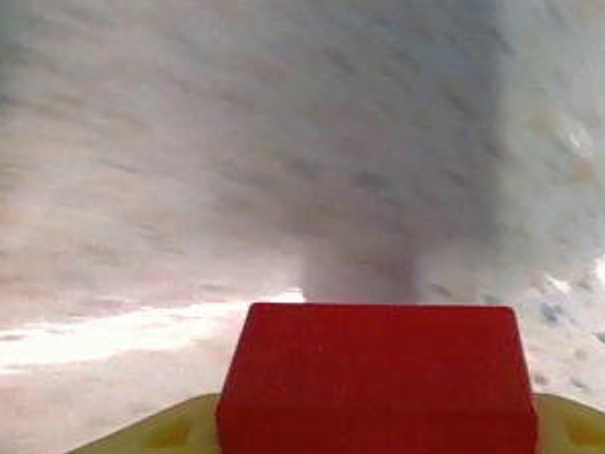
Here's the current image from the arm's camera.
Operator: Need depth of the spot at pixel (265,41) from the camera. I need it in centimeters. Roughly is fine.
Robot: About 11 cm from the camera.
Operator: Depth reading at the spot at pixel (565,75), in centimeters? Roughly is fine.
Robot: That's 10 cm.
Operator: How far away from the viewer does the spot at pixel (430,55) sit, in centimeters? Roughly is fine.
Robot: Around 10 cm.
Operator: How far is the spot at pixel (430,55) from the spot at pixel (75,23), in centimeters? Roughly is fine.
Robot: Looks like 5 cm.
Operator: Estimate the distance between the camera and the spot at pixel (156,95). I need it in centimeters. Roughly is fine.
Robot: I'd estimate 11 cm.
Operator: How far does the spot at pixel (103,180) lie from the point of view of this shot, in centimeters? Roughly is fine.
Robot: Close to 12 cm.
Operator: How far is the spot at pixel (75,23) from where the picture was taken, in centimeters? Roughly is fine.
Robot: 11 cm or so.
